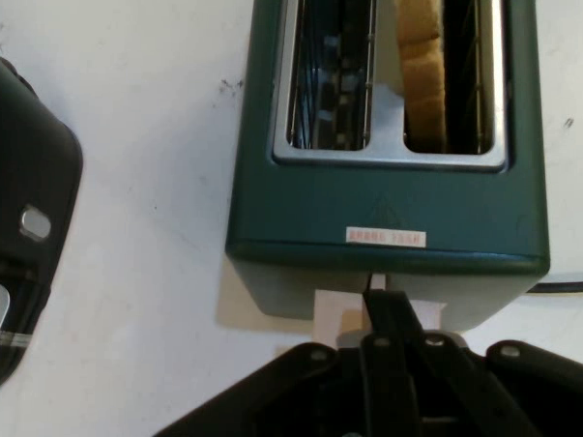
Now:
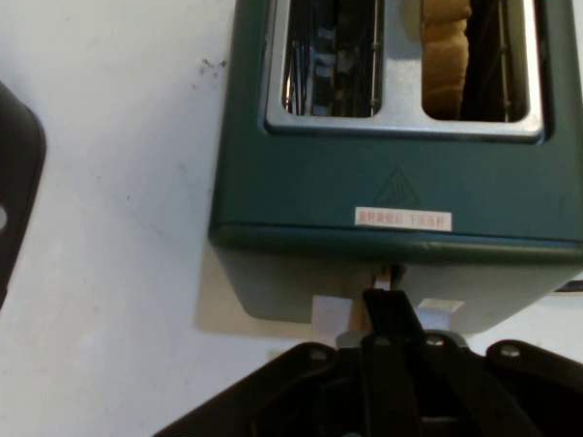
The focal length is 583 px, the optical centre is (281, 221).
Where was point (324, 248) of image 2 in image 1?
[321, 261]
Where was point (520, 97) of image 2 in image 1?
[489, 131]
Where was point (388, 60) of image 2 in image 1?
[375, 103]
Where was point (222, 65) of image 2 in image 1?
[239, 85]
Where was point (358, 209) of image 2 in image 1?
[348, 229]
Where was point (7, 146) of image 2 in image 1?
[50, 163]
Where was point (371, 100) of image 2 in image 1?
[364, 132]
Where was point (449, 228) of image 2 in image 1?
[423, 245]
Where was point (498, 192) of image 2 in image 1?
[466, 215]
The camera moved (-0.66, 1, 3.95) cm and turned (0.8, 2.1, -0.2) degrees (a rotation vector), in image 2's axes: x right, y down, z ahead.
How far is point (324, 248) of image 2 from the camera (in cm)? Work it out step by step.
Match in image 1: (321, 261)
Lens distortion: small
Without the rotation = (321, 261) rotated by (-0.8, -2.1, 0.2) degrees = (299, 269)
Disparity in x = 299 - 324 = -25 px
Pixels from centre = 299 - 281 = 18 px
Depth = (focal length * move right - pixels from centre * move ahead) / disparity = (583 * (-0.66) - 18 * 3.95) / (-25) = (-384.78 - 71.1) / (-25) = -455.88 / (-25) = 18.2 cm
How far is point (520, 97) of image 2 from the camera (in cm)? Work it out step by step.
Match in image 1: (489, 131)
Lens distortion: small
Without the rotation = (489, 131) rotated by (-0.8, -2.1, 0.2) degrees = (465, 141)
Disparity in x = 465 - 520 = -55 px
Pixels from centre = 465 - 281 = 184 px
Depth = (focal length * move right - pixels from centre * move ahead) / disparity = (583 * (-0.66) - 184 * 3.95) / (-55) = (-384.78 - 726.8) / (-55) = -1111.58 / (-55) = 20.2 cm
